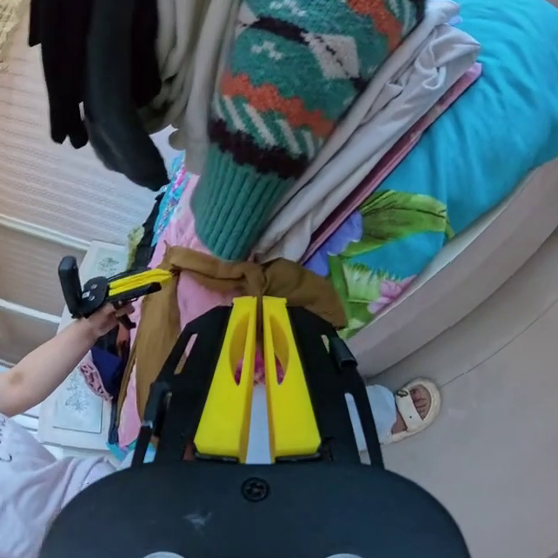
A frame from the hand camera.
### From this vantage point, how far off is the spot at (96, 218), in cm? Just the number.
210.3

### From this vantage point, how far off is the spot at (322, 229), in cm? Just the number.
31.6

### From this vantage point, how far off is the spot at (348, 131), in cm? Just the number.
23.5

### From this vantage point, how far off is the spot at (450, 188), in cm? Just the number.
23.3

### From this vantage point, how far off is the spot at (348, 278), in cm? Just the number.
31.6

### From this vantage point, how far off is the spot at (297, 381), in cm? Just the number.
7.4

